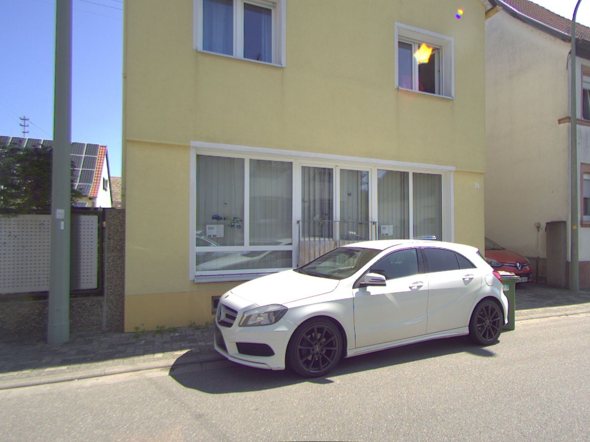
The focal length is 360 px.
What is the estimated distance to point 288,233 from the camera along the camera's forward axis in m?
7.05

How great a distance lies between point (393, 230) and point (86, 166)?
1169 inches

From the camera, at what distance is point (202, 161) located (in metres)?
6.57

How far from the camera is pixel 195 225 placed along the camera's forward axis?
21.4 ft

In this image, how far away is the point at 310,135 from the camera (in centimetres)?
682

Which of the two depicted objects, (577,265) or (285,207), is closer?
(285,207)

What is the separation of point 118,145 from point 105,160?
31266 millimetres

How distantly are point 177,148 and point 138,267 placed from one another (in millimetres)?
1928

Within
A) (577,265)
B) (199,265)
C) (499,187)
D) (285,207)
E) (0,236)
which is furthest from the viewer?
(499,187)

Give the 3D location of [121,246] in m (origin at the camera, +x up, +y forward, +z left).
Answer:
(-0.38, 5.75, 2.65)

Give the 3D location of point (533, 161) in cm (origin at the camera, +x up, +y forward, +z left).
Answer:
(175, 1060, -723)

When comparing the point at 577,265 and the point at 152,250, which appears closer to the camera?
the point at 152,250

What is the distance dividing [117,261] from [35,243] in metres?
1.10

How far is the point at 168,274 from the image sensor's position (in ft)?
19.5

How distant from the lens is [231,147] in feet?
20.6

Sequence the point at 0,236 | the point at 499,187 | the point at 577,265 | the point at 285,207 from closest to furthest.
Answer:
the point at 0,236, the point at 285,207, the point at 577,265, the point at 499,187

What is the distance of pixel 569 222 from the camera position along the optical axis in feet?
30.7

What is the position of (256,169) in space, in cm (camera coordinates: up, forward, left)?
(94, 694, 72)

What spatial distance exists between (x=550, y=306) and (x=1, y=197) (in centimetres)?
999

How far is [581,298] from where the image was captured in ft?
26.5

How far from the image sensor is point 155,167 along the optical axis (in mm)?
5939

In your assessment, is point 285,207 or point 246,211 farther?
point 285,207

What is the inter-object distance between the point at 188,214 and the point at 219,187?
32.6 inches
